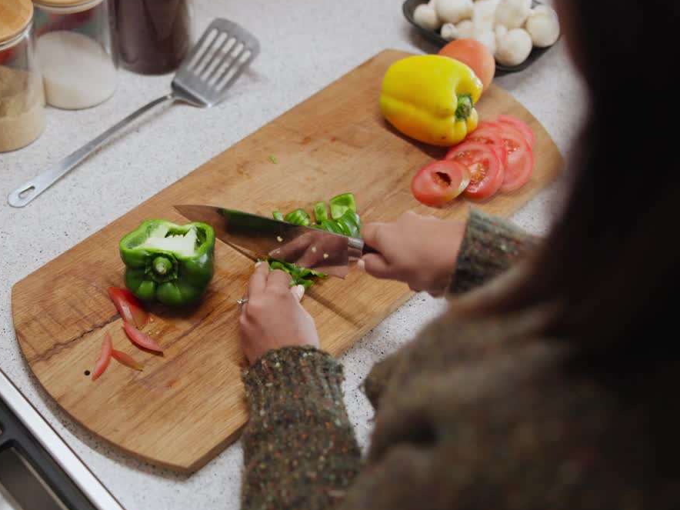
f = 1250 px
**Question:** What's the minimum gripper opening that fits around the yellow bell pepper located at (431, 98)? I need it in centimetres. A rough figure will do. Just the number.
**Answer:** 9

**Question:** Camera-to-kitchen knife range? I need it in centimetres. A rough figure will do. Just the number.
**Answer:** 109

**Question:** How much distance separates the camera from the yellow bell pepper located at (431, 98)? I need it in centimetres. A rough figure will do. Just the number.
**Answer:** 119

